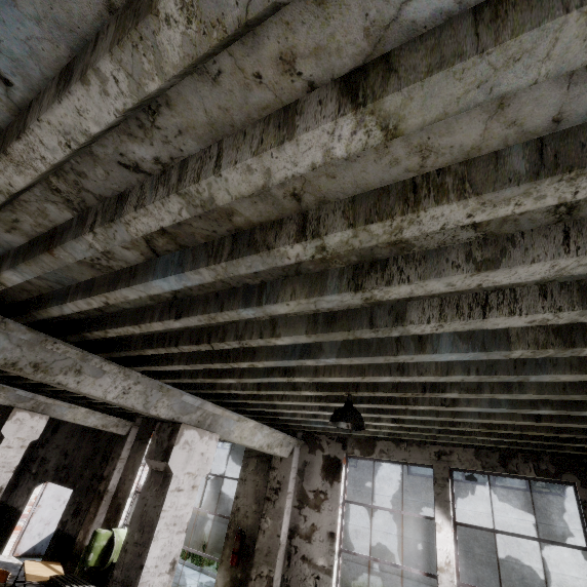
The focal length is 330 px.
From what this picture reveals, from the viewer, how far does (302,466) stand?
7.02 metres

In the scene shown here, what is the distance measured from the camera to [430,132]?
1.30m

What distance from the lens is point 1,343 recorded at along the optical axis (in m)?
3.25

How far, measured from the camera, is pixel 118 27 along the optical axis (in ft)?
3.58

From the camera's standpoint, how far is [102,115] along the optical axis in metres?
1.30

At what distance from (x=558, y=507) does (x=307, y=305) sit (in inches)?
602

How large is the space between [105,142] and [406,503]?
55.4ft

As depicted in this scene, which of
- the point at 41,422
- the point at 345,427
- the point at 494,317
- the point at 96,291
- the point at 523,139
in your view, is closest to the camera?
the point at 523,139

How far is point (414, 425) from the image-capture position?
4881 mm

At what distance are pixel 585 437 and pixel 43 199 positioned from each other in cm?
588

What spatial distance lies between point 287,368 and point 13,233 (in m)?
2.84

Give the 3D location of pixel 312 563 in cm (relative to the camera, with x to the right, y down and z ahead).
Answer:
(35, 495, 597)

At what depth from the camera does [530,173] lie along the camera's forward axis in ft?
4.02

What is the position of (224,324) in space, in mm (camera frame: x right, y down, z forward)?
(-692, 315, 3288)

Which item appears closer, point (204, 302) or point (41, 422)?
point (204, 302)

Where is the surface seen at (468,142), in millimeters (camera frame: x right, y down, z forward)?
(694, -599, 1300)

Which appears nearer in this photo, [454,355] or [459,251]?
[459,251]

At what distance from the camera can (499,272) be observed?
1.67m

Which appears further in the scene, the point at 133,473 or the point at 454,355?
the point at 133,473

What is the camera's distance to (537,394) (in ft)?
9.85

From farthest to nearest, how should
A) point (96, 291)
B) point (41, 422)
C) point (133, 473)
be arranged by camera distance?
point (133, 473) > point (41, 422) > point (96, 291)

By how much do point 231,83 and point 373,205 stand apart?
78 centimetres

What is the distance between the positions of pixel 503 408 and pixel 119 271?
159 inches
